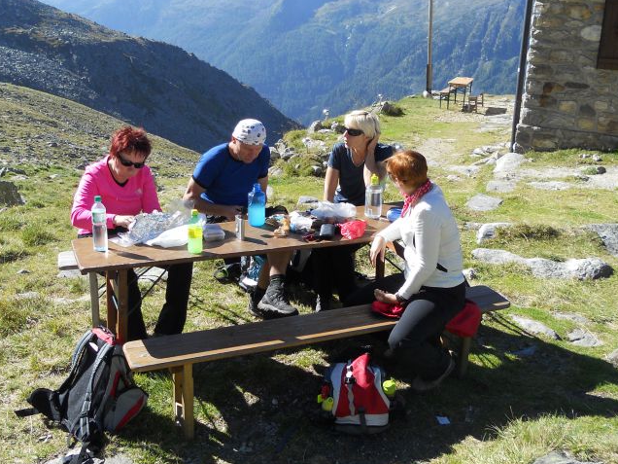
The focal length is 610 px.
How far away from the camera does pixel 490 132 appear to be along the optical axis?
17406mm

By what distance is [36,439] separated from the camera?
4.22 m

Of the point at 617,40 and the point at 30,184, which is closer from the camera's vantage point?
the point at 617,40

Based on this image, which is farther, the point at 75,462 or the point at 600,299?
the point at 600,299

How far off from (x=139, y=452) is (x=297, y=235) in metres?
2.09

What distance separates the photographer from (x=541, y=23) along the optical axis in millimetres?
11746

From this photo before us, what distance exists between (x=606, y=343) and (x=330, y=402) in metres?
2.66

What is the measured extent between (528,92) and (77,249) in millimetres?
10259

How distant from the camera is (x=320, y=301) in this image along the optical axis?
238 inches

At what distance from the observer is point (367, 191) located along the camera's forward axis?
5.83 metres

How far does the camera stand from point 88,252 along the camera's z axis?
458 cm

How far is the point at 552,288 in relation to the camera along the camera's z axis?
656 cm

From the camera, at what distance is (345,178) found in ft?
21.4

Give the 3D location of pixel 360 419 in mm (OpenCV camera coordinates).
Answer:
(350, 1294, 4327)

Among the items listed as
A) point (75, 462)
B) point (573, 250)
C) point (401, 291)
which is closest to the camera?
point (75, 462)

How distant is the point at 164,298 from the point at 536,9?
9.39 meters

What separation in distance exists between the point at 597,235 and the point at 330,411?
4846 millimetres

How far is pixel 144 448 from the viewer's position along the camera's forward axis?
4.12 metres

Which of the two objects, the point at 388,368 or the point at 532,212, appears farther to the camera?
the point at 532,212

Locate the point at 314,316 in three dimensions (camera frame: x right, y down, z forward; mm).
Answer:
(39, 659, 4846)

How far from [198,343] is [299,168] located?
8.81 m

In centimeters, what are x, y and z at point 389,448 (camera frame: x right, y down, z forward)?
(54, 146, 425)

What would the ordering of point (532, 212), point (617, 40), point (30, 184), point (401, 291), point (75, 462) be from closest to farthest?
point (75, 462) < point (401, 291) < point (532, 212) < point (617, 40) < point (30, 184)
